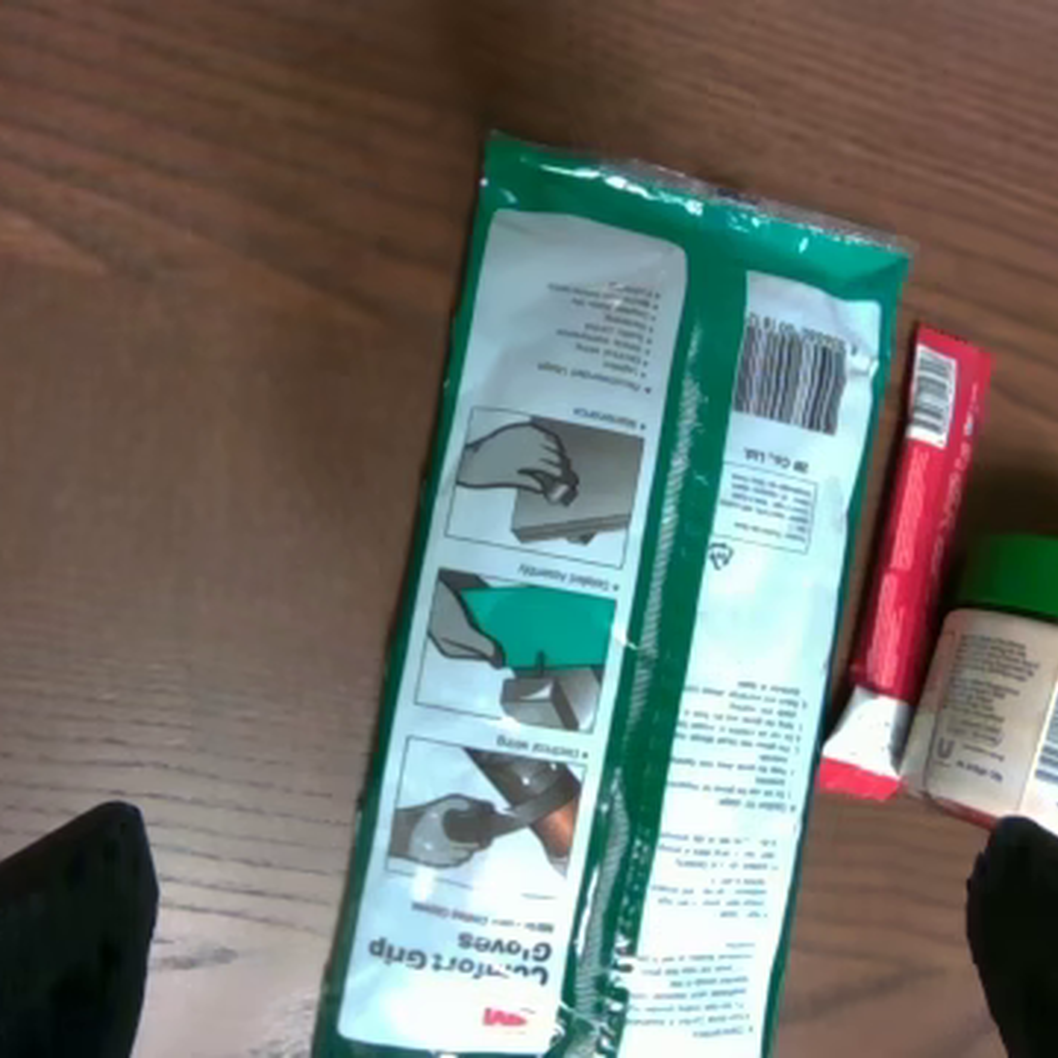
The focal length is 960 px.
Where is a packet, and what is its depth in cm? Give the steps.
Pixel: (562, 915)
Opposite edges: (405, 594), (823, 675)
Apparent span = sqrt((823 - 405)^2 + (675 - 594)^2) = 426 px
Actual span: about 13.0 cm
Distance from the camera = focal length * actual span / apparent span = 960 * 13.0 / 426 = 29.3 cm
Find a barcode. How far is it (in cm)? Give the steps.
Pixel: (792, 357)
Opposite edges: (779, 419), (802, 327)
Apparent span = sqrt((802 - 779)^2 + (419 - 327)^2) = 95 px
Actual span: about 3.0 cm
Distance from the camera = focal length * actual span / apparent span = 960 * 3.0 / 95 = 30.3 cm
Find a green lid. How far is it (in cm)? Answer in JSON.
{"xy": [1047, 577], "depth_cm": 27.5}
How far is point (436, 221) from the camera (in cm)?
28.6
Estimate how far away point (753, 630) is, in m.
0.29
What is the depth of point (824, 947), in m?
0.31
